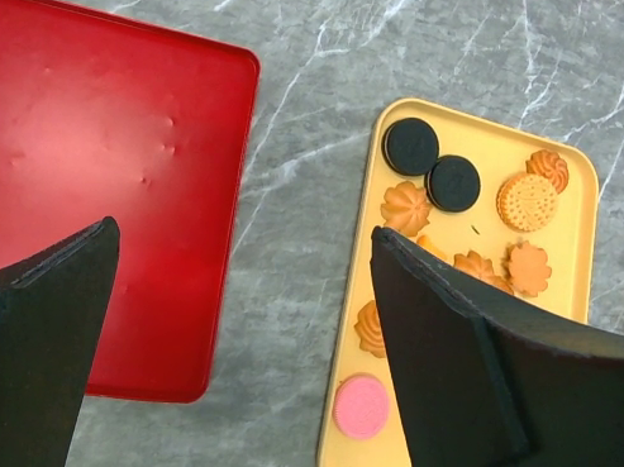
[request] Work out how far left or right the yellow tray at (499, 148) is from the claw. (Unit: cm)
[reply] right: 20.4 centimeters
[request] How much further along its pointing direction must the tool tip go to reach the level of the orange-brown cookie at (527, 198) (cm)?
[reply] 16.4 centimeters
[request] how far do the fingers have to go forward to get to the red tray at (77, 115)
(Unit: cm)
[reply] 16.1 centimeters
